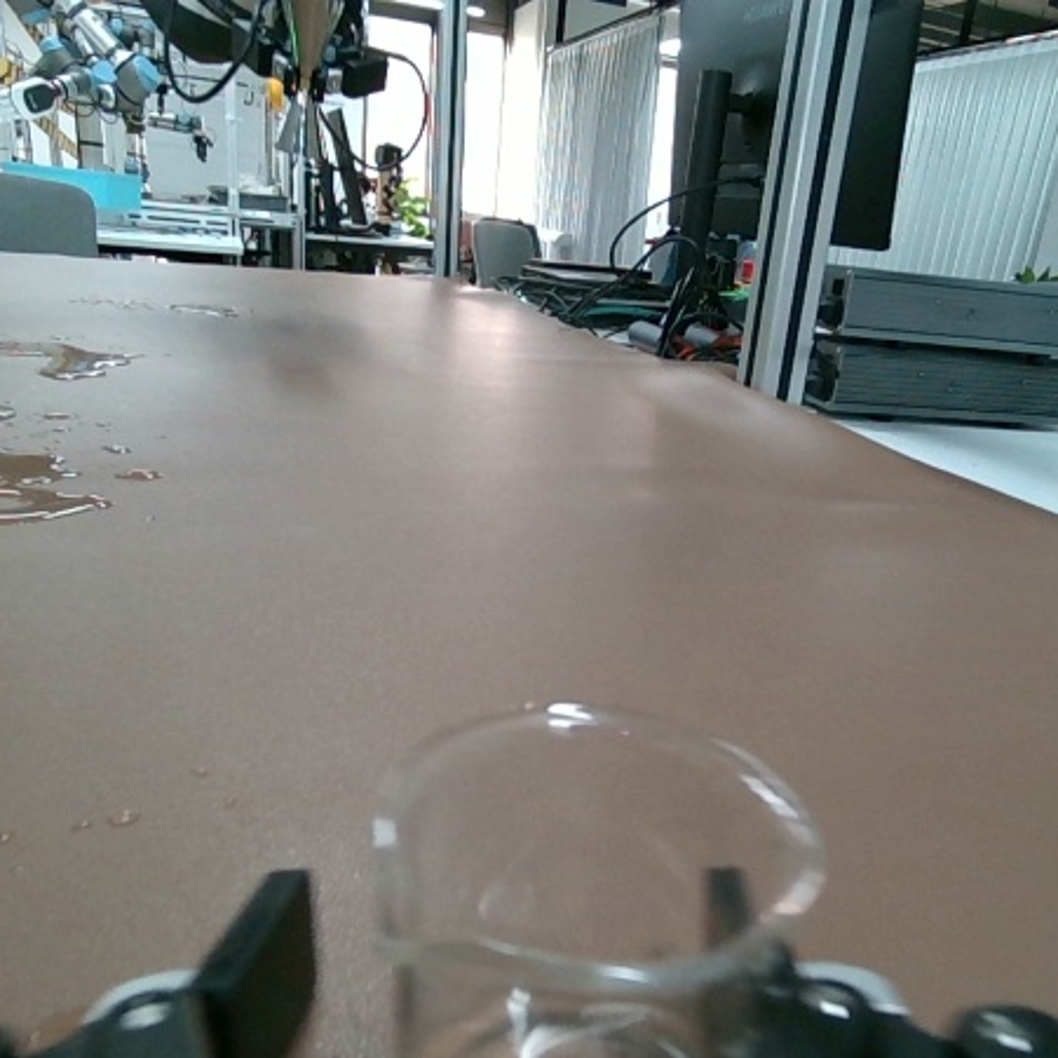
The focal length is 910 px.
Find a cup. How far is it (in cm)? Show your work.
Position in the image: (554, 843)
Edges: (383, 914), (801, 914)
Span in pixels = 801 − 383 = 418 px
True span ≈ 8.2 cm
Depth = focal length × true span / span in pixels = 910 × 8.2 / 418 = 17.9 cm
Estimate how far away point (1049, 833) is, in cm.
21.5
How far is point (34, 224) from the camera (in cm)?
218.6
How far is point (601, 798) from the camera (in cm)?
20.5
